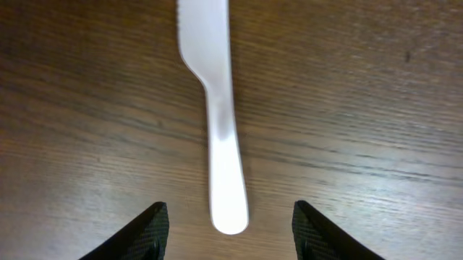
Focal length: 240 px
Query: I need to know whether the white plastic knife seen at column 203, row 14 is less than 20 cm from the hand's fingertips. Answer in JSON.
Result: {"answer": true}
